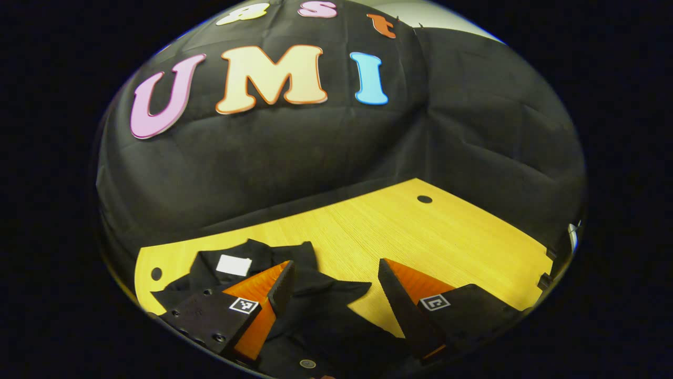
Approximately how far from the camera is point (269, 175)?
45.7cm

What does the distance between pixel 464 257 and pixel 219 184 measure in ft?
2.13

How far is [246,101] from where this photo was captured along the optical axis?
1.152ft

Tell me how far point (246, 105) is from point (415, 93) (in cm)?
68.5

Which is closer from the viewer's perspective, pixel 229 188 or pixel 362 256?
pixel 362 256

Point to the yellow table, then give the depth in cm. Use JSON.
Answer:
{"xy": [420, 231], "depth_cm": 35.1}

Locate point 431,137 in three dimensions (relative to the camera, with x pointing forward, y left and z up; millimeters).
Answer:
(680, -466, 301)

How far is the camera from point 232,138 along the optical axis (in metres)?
0.37

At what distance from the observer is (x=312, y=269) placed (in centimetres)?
25.9

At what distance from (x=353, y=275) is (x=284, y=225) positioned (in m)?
0.23

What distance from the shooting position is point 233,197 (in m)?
0.42

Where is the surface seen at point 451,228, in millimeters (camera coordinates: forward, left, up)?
(348, -299, -108)

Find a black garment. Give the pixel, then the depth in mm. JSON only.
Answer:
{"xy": [320, 295], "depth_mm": 213}

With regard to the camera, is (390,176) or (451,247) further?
(390,176)

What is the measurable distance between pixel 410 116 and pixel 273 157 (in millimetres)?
601

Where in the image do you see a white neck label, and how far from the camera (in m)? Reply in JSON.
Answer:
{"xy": [234, 265], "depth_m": 0.250}

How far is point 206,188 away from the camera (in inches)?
14.59

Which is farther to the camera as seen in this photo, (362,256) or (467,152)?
(467,152)

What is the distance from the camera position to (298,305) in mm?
192

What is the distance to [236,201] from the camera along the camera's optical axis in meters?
0.43
